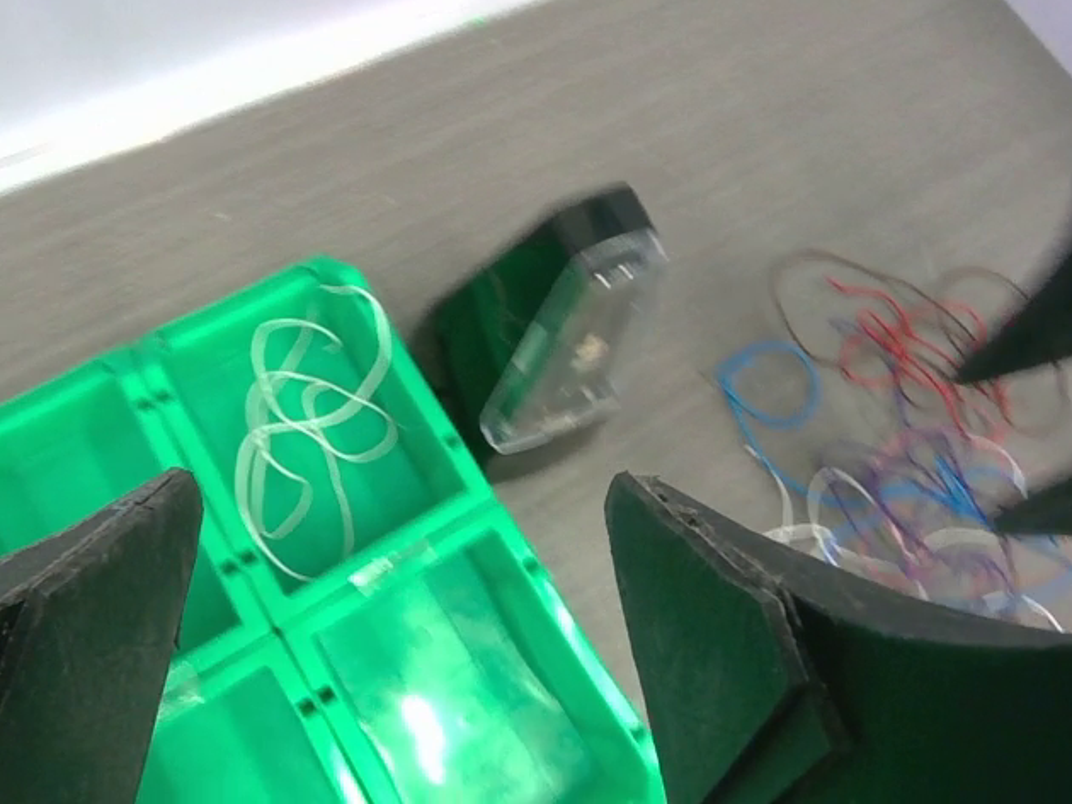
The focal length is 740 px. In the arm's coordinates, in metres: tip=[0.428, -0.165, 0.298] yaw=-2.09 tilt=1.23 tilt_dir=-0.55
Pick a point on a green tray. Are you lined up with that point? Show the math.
Green tray: pixel (480, 714)
Spot straight below the gripper: (373, 588)
Gap right in the image ≈ 0.062 m
Gap up in the image ≈ -0.059 m
Image right, in the arm's axes = (cos(yaw), sin(yaw)) = (cos(-2.09), sin(-2.09)) = (-0.496, -0.868)
Image up, in the arm's axes = (-sin(yaw), cos(yaw)) = (0.868, -0.496)
Move = gap right * image right + gap up * image up = 0.062 * (-0.496, -0.868) + (-0.059) * (0.868, -0.496) = (-0.082, -0.025) m
Target = tip + move = (0.428, -0.165) + (-0.082, -0.025) = (0.346, -0.190) m
Length of the move = sqrt((-0.082)^2 + (-0.025)^2) = 0.086 m
Lined up (within 0.02 m)? 0.086 >= 0.02, so no
